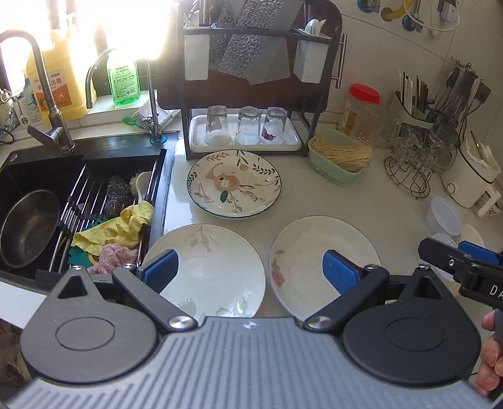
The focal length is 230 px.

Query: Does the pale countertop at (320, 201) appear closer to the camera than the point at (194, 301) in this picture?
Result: no
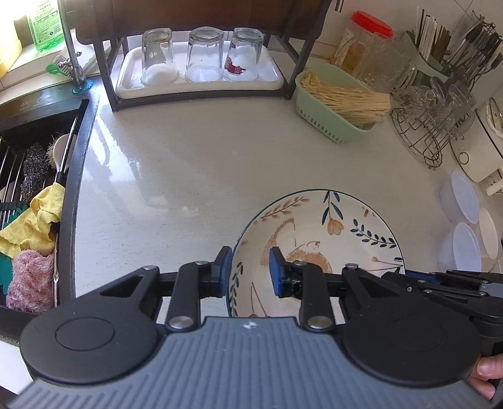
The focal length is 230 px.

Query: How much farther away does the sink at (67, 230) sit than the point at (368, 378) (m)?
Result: ~0.177 metres
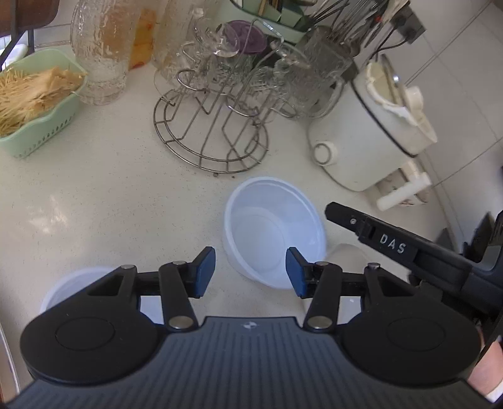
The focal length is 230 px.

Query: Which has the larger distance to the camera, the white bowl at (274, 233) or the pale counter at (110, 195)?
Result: the white bowl
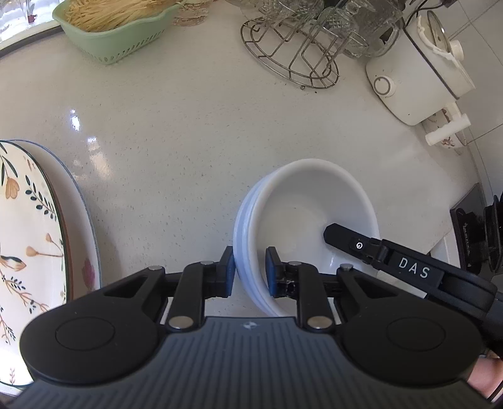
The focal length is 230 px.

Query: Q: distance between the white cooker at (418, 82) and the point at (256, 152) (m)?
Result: ~0.319 metres
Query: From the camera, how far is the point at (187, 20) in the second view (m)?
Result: ~0.277 metres
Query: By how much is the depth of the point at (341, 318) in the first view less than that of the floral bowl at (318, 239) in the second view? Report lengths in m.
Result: 0.169 metres
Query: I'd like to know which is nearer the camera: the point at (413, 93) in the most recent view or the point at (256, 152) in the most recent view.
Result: the point at (256, 152) in the most recent view
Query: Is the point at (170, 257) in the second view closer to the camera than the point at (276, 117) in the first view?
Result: yes
